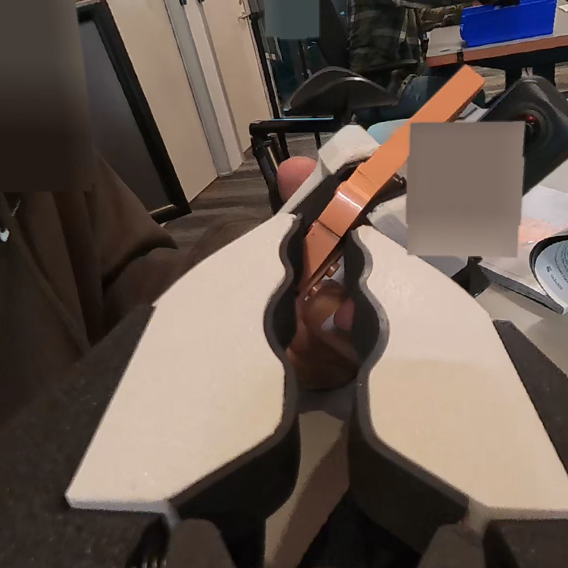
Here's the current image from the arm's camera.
The real-world distance between the point at (371,32) and the point at (556,317) is approximately 225 cm.
In camera coordinates, the point at (385,50) has a depth of 217 cm.
The estimated distance from the point at (408,96) to the point at (565,448) is 220 cm.
The estimated depth of the point at (565,448) from the camera is 7 cm.
Seen from the camera, of the point at (556,317) and the point at (104,270) the further one is the point at (104,270).
